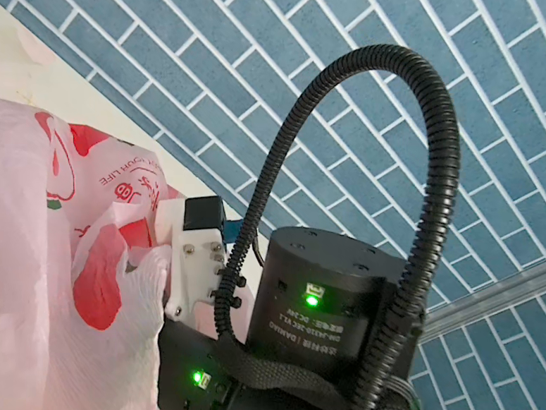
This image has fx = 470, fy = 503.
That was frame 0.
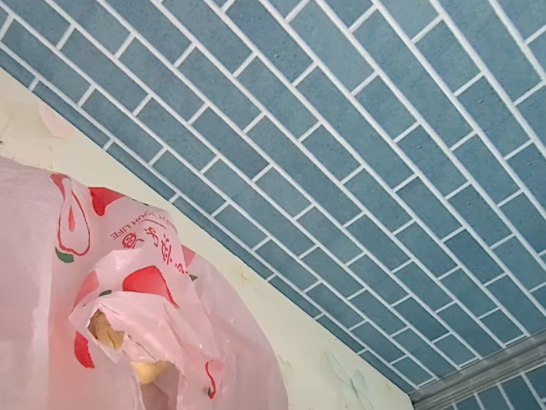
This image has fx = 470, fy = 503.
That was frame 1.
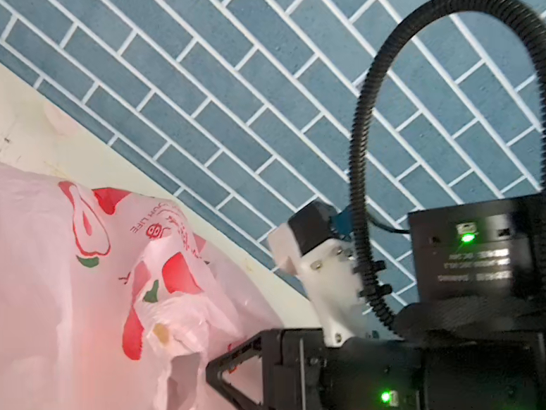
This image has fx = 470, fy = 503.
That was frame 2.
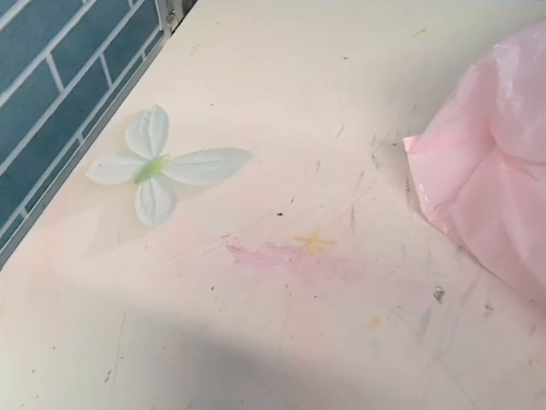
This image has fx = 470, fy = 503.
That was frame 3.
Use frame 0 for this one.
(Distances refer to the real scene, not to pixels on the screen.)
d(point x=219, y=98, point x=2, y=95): 29.9 cm
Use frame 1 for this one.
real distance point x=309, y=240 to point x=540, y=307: 41.4 cm
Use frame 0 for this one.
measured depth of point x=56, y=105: 48.4 cm
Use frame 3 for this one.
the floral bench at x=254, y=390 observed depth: 23.6 cm
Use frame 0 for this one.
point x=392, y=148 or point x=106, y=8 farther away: Point x=392, y=148
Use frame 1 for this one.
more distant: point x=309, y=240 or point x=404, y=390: Point x=404, y=390
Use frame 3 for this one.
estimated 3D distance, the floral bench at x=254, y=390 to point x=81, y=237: 14.6 cm
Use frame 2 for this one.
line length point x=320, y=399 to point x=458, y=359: 6.9 cm
